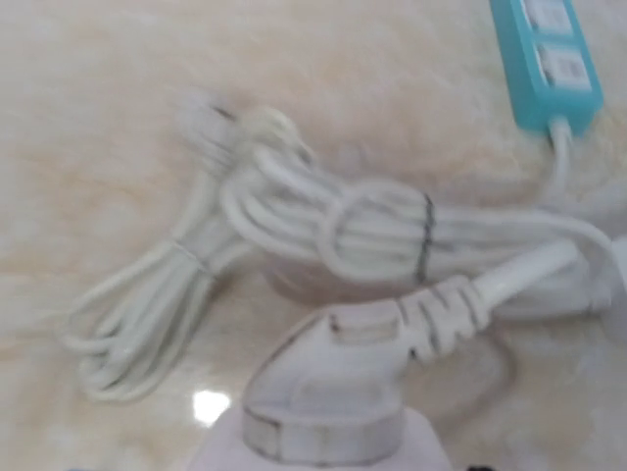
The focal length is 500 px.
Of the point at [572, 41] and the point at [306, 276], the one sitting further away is the point at [572, 41].
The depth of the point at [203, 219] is 25.7 cm.
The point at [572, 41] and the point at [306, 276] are 23.4 cm apart.
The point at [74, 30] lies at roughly 33.0 cm from the camera.
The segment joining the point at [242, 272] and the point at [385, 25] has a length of 20.5 cm.
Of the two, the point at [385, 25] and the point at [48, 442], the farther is the point at [385, 25].
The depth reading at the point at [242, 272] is 25.6 cm.
